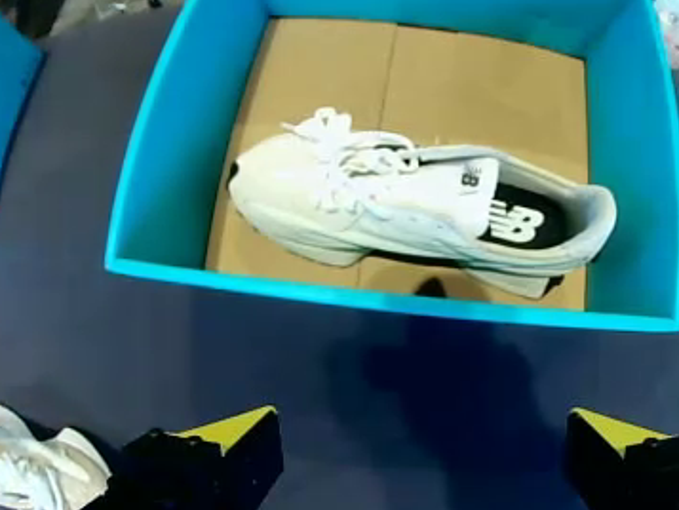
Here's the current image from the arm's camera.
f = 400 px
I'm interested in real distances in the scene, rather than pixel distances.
how far is it the spot at pixel (385, 353) to the spot at pixel (240, 282)
No need to be exact. Tell me briefly.
Approximately 17 cm.
Find the distance between the spot at pixel (219, 295) and the camera. No need to be exact. Tell me briefly.
Approximately 36 cm.
Calculate the distance from the spot at pixel (537, 176) to the spot at pixel (274, 229). No need to be exact. Tell me briefly.
Best guess: 20 cm.
What's the depth to the spot at pixel (274, 229)? No need to be exact. Tell me briefly.
Looks like 30 cm.
